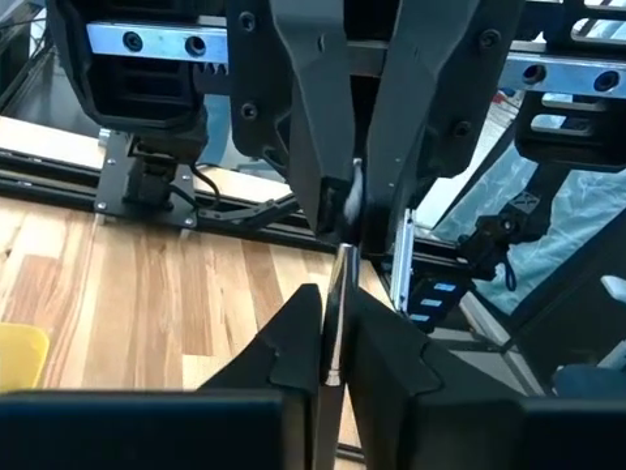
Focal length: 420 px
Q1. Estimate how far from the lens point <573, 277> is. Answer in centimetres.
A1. 201.2 cm

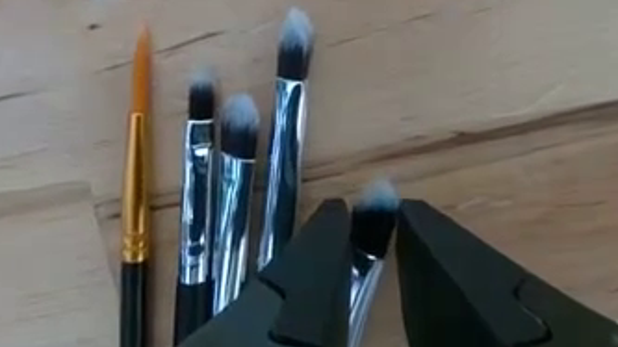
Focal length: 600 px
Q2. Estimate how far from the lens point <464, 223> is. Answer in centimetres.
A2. 11.0 cm

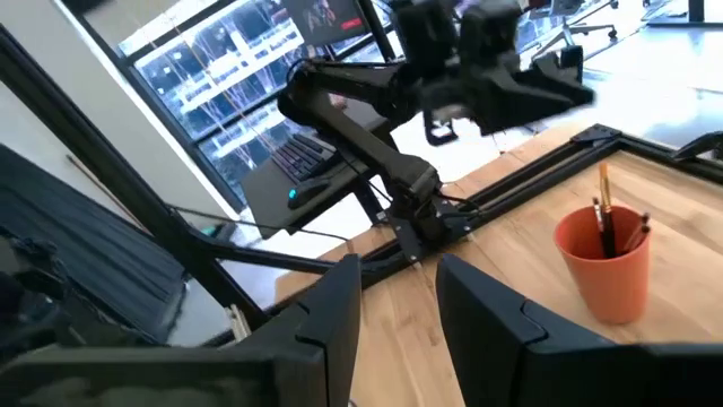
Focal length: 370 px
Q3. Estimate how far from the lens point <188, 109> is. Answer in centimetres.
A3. 336.7 cm

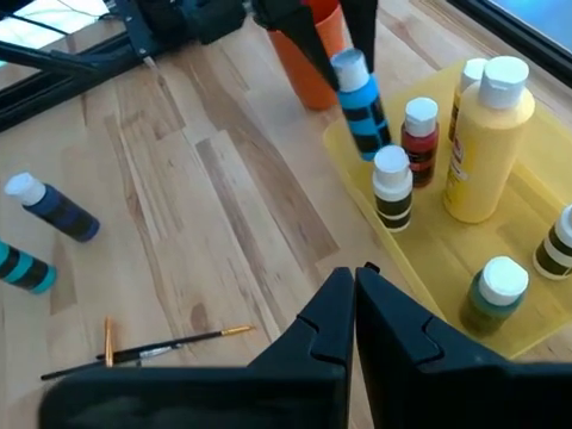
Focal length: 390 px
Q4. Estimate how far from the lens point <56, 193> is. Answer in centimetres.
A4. 42.4 cm

